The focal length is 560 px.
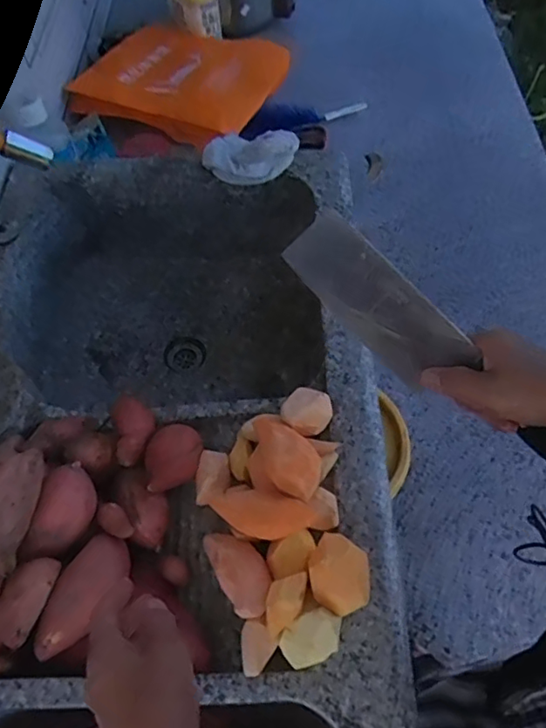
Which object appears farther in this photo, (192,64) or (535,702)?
(192,64)

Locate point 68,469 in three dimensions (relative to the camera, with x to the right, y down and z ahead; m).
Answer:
(-0.210, 0.108, 0.576)

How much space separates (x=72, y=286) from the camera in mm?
971

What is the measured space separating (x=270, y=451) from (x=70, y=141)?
2.219 feet

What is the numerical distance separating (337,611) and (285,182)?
627 mm

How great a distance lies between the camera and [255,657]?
0.513 m

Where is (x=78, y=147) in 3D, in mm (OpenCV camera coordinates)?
(-341, -379, 983)

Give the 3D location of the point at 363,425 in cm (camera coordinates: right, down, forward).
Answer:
(10.3, 7.0, 64.0)

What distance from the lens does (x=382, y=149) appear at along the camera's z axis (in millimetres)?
1862

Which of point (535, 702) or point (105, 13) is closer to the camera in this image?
point (535, 702)

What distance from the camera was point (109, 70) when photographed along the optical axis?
3.769 ft

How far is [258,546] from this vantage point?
0.562 metres

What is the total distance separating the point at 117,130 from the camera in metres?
1.132

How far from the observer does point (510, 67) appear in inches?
96.13

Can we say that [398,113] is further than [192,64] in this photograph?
Yes

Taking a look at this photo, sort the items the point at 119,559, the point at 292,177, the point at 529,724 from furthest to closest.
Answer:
the point at 292,177
the point at 119,559
the point at 529,724

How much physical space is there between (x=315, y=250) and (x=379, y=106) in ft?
5.404

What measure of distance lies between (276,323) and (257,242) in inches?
5.86

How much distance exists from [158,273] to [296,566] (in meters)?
0.649

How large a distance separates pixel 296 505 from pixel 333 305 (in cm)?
20.9

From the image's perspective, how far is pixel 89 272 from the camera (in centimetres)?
98.9

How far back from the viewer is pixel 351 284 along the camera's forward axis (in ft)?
1.437

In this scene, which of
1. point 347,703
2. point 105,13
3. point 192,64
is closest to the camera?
point 347,703
